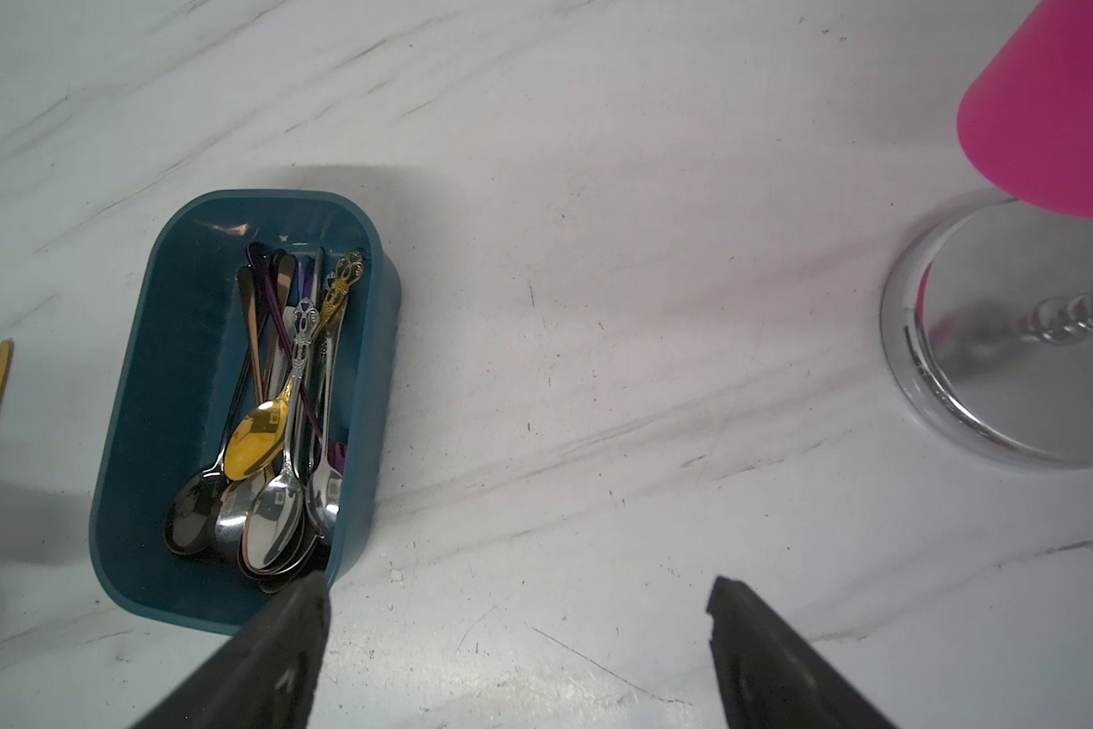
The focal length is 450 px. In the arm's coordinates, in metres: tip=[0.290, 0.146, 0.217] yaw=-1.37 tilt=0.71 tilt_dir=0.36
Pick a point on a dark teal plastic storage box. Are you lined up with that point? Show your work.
Dark teal plastic storage box: at (184, 350)
Going straight down, the gripper lands at: (562, 511)
Offset right in the image ≈ -0.265 m
Offset up in the image ≈ 0.098 m
Image right, in the arm's axes = (cos(yaw), sin(yaw)) = (cos(-1.37), sin(-1.37)) = (0.199, -0.980)
Image up, in the arm's axes = (-sin(yaw), cos(yaw)) = (0.980, 0.199)
Move = offset right × image right + offset up × image up = -0.265 × (0.199, -0.980) + 0.098 × (0.980, 0.199) = (0.043, 0.279) m
Target = tip + move = (0.290, 0.146) + (0.043, 0.279) = (0.333, 0.425) m
Distance to move = √(0.043² + 0.279²) = 0.282 m
Lined up (within 0.02 m)? 0.282 ≥ 0.02, so no
